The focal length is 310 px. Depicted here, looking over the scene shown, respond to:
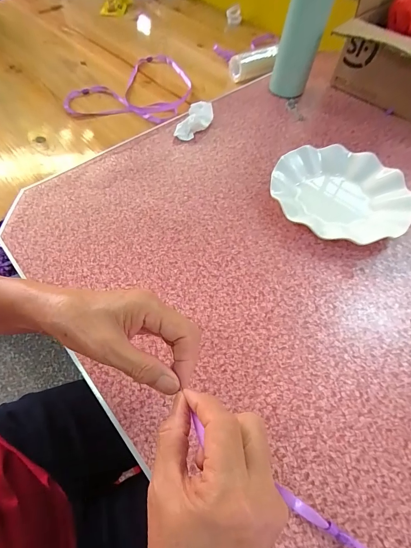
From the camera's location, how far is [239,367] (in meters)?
0.330

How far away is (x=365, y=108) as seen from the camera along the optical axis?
619mm

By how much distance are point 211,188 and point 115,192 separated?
0.145m

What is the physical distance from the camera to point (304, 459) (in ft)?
0.950

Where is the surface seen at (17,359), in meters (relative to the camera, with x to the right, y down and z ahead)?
(-0.669, 0.307, 0.984)

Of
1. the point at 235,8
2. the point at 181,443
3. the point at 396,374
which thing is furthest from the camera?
the point at 235,8

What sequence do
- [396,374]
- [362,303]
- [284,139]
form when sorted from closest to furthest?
[396,374], [362,303], [284,139]

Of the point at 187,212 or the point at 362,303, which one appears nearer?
the point at 362,303

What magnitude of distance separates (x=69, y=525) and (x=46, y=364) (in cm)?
76.8

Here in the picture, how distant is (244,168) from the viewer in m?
0.508

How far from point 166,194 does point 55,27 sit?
754mm

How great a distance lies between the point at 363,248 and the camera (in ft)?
1.428

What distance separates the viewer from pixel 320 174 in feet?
1.630

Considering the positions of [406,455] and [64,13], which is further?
[64,13]

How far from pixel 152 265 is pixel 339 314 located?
8.99 inches

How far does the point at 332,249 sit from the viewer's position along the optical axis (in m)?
0.430

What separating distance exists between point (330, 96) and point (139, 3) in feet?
2.280

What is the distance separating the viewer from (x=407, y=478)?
29.3 cm

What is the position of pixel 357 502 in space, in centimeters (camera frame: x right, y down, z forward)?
(12.6, 19.8, 27.6)

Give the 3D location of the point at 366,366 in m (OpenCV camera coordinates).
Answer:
(0.164, 0.100, 0.347)

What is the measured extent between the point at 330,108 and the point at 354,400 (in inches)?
20.51

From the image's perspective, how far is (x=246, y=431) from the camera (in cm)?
19.7

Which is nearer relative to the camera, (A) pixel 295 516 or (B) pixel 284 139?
(A) pixel 295 516
